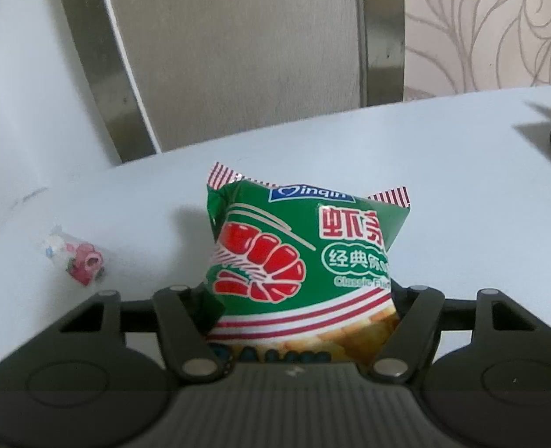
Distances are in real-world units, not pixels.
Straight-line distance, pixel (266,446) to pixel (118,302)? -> ~6.5 centimeters
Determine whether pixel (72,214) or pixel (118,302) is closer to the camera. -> pixel (118,302)
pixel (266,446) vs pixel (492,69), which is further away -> pixel (492,69)
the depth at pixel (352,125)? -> ~29.7 centimeters
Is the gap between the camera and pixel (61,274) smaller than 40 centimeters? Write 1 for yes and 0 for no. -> 1
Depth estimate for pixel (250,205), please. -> ~11.5 centimeters
